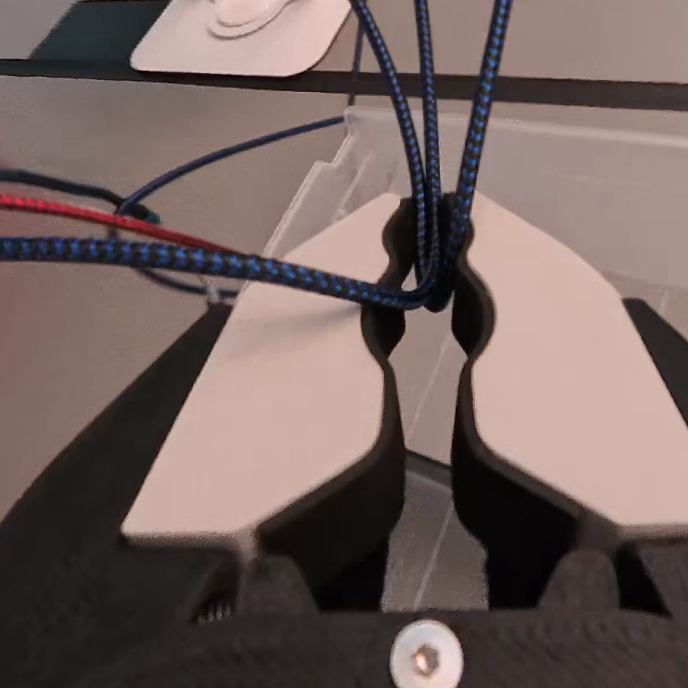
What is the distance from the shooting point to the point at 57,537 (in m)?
0.074

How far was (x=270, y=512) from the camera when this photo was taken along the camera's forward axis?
72mm

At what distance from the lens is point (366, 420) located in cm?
7.9

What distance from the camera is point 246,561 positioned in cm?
7.0

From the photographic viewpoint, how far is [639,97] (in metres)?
0.337
